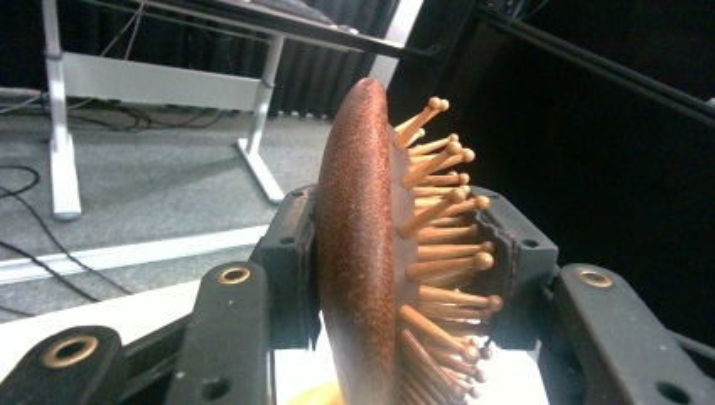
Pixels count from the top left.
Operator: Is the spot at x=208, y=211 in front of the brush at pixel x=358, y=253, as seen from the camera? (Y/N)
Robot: N.
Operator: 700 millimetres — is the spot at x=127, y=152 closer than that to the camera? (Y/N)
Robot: N.
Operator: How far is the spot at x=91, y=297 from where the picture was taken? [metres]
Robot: Somewhere near 1.026 metres.
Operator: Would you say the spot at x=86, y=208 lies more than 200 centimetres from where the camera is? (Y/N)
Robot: N.
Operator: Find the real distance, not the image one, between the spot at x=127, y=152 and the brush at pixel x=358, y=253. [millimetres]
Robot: Just about 1793 millimetres.
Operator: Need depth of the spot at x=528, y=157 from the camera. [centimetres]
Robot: Somewhere near 117.8 centimetres.
